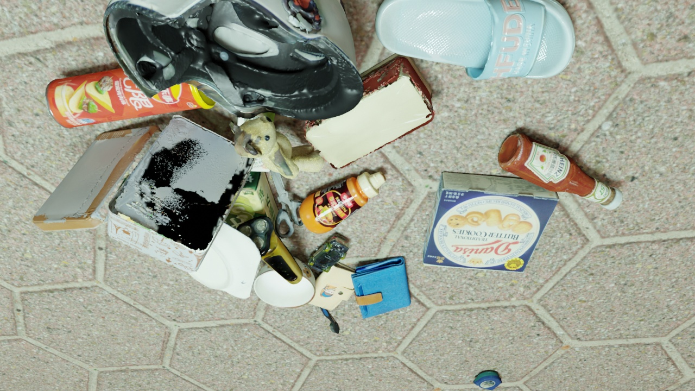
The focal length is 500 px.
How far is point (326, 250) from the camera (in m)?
0.89
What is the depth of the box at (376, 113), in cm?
67.6
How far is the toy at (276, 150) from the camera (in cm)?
66.7
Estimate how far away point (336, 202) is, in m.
0.76
